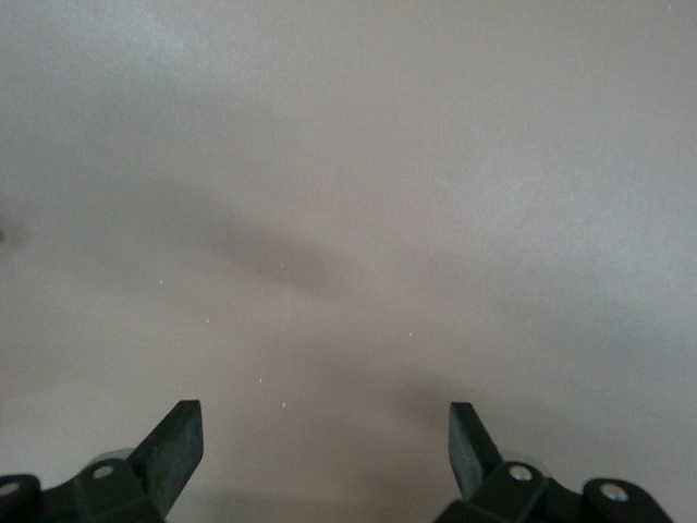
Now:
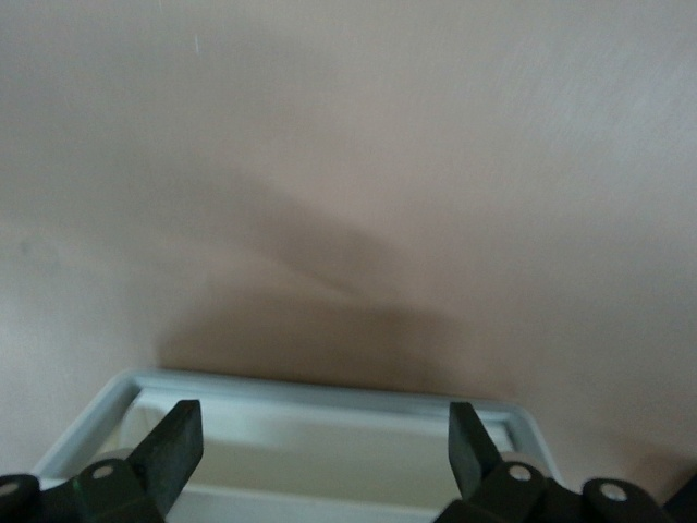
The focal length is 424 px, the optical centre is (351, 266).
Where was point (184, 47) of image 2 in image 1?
[275, 405]
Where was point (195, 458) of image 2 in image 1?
on the gripper
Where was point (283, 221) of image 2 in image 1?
[338, 508]
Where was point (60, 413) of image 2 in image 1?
out of view
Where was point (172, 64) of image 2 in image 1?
[265, 415]
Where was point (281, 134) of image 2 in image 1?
[340, 455]
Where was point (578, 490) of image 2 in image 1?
on the gripper
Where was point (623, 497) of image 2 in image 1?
on the gripper
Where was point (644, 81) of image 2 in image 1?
[579, 425]
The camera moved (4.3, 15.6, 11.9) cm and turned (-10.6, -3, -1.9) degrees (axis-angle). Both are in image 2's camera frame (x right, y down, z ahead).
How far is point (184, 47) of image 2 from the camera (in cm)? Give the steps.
Match in image 1: (275, 405)
Lens distortion: small
Without the rotation = (275, 405) rotated by (10.6, 3, 1.9) degrees = (297, 319)
Disparity in y = 319 − 47 = 272 px
Pixels from centre = 319 − 266 = 53 px
Depth = (focal length × move down − pixels from centre × move ahead) ÷ disparity = (424 × 15.6 − 53 × 11.9) ÷ 272 = (6614.4 − 630.7) ÷ 272 = 5983.7 ÷ 272 = 22.0 cm
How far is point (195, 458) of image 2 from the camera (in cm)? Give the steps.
Match in image 1: it moves with the camera, so can't triangulate
Depth by eye ≈ 14.6 cm
